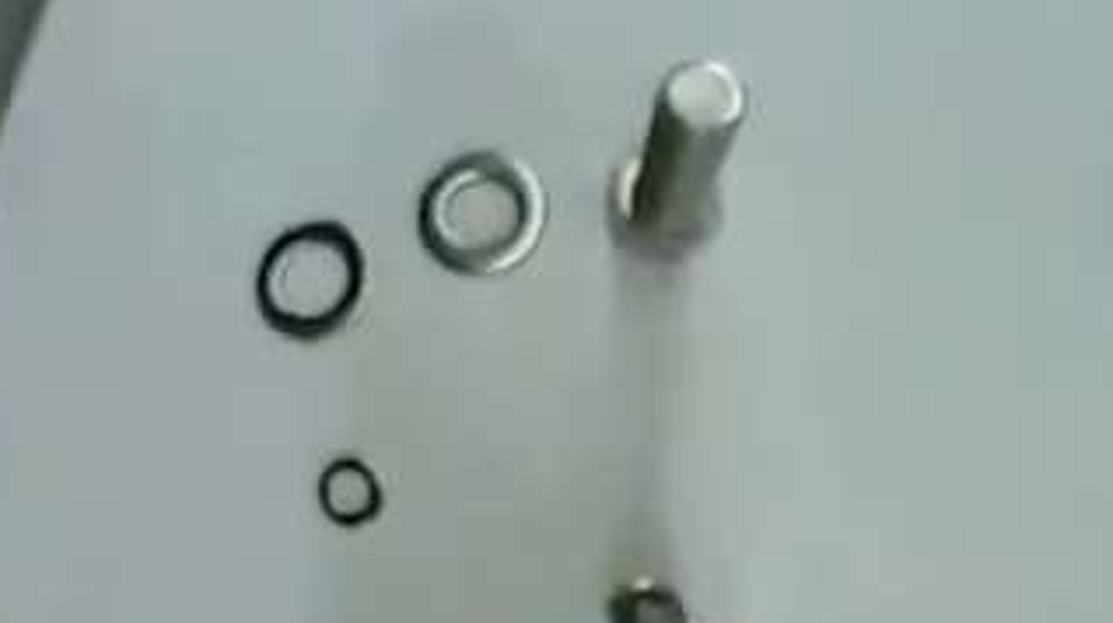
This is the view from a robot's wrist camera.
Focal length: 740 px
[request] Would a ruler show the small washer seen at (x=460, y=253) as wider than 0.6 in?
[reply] Yes.
